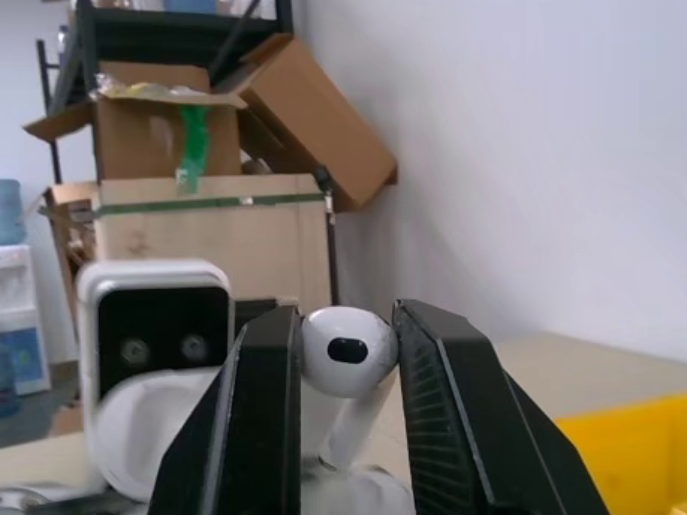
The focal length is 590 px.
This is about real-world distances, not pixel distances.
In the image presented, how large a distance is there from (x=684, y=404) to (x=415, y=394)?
0.430 meters

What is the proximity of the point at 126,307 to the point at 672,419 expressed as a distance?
40.4cm

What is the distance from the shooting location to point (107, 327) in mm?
175

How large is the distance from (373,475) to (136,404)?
0.077 metres

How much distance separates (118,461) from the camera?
149 millimetres

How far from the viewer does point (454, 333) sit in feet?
0.266

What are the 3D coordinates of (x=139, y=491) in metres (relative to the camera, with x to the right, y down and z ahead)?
(-0.052, 0.059, 0.144)

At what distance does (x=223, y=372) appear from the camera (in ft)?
0.242

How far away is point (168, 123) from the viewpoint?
1.125 metres

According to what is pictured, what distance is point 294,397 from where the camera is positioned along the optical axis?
7.0 centimetres

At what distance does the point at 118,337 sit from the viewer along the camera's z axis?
0.579 feet

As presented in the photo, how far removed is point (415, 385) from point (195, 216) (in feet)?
3.566

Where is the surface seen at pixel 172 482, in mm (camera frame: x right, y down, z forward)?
(-19, 24, 62)

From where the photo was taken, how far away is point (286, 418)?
0.066 m

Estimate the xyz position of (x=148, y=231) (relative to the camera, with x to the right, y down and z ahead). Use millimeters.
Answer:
(-361, -48, 1083)

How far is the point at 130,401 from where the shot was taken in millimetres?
163

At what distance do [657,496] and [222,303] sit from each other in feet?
1.267

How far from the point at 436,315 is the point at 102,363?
4.86 inches
